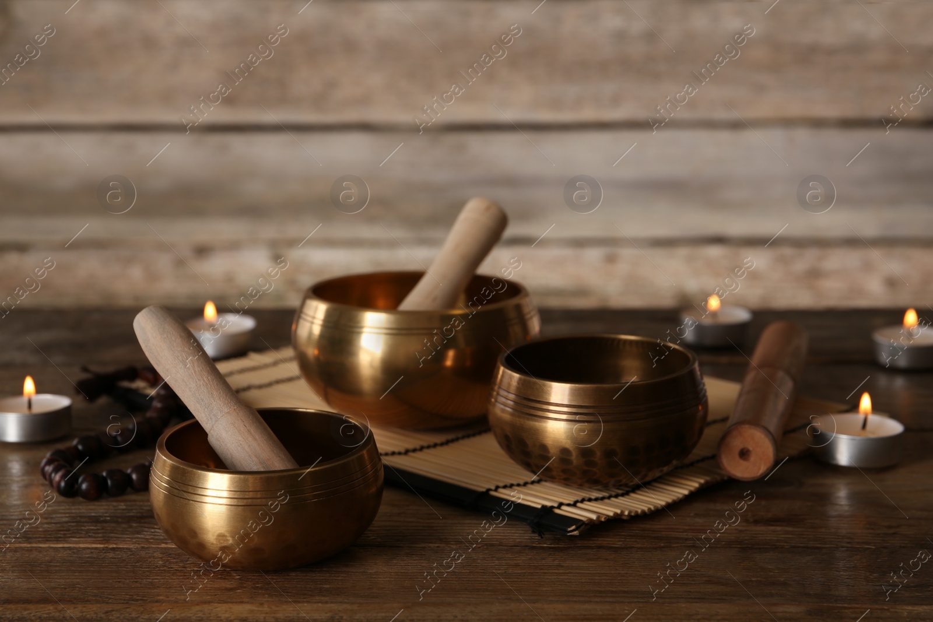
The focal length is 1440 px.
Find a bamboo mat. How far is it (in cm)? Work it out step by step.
Pixel: (497, 473)
Endpoints: (241, 398), (800, 454)
Size in pixels = √((800 - 241)² + (454 - 398)²) = 562 px
Physical size ≈ 23.8 cm
Depth = focal length × physical size / size in pixels = 1440 × 23.8 / 562 = 61.0 cm
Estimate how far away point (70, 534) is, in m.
0.556
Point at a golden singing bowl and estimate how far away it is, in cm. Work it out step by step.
Pixel: (408, 347)
Endpoints: (296, 351), (536, 334)
Size in pixels = √((536 - 296)² + (351 - 334)²) = 241 px
Physical size ≈ 10.6 cm
Depth = focal length × physical size / size in pixels = 1440 × 10.6 / 241 = 63.3 cm
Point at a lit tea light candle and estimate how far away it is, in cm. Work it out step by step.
Pixel: (858, 438)
Endpoints: (810, 435), (900, 439)
Size in pixels = √((900 - 810)² + (439 - 435)²) = 90 px
Physical size ≈ 3.9 cm
Depth = focal length × physical size / size in pixels = 1440 × 3.9 / 90 = 62.4 cm
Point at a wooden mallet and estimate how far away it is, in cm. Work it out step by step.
Pixel: (209, 396)
Endpoints: (140, 312), (273, 470)
Size in pixels = √((273 - 140)² + (470 - 312)²) = 207 px
Physical size ≈ 7.9 cm
Depth = focal length × physical size / size in pixels = 1440 × 7.9 / 207 = 55.0 cm
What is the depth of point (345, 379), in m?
0.635
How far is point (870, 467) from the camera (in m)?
0.613
